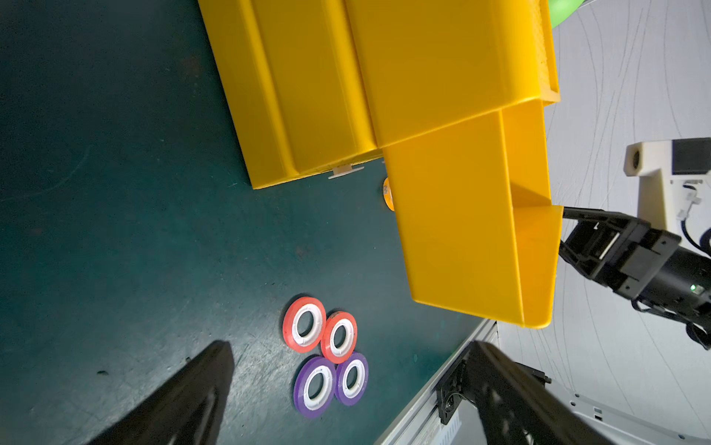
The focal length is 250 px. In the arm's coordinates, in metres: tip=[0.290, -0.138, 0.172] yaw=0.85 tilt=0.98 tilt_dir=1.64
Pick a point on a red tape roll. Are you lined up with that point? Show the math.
Red tape roll: at (341, 319)
Going straight down, the gripper lands at: (210, 305)
Gap right in the picture ≈ 0.143 m
Gap up in the picture ≈ -0.031 m
Picture right, in the arm's axes = (cos(yaw), sin(yaw)) = (cos(0.85), sin(0.85)) = (0.660, 0.751)
Picture up, in the arm's axes = (-sin(yaw), cos(yaw)) = (-0.751, 0.660)
Move = gap right × picture right + gap up × picture up = 0.143 × (0.660, 0.751) + (-0.031) × (-0.751, 0.660) = (0.118, 0.087) m
Goal = tip + move = (0.290, -0.138) + (0.118, 0.087) = (0.408, -0.051) m
Length of the move = √(0.118² + 0.087²) = 0.147 m
Lined up (within 0.02 m)? 0.147 ≥ 0.02, so no
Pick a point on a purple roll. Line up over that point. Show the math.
Purple roll: at (349, 396)
Going straight down, the gripper lands at: (210, 305)
Gap right in the picture ≈ 0.161 m
Gap up in the picture ≈ -0.118 m
Picture right, in the arm's axes = (cos(yaw), sin(yaw)) = (cos(0.85), sin(0.85)) = (0.660, 0.751)
Picture up, in the arm's axes = (-sin(yaw), cos(yaw)) = (-0.751, 0.660)
Move = gap right × picture right + gap up × picture up = 0.161 × (0.660, 0.751) + (-0.118) × (-0.751, 0.660) = (0.195, 0.043) m
Goal = tip + move = (0.290, -0.138) + (0.195, 0.043) = (0.485, -0.095) m
Length of the move = √(0.195² + 0.043²) = 0.200 m
Already lined up (within 0.02 m)? 0.200 ≥ 0.02, so no
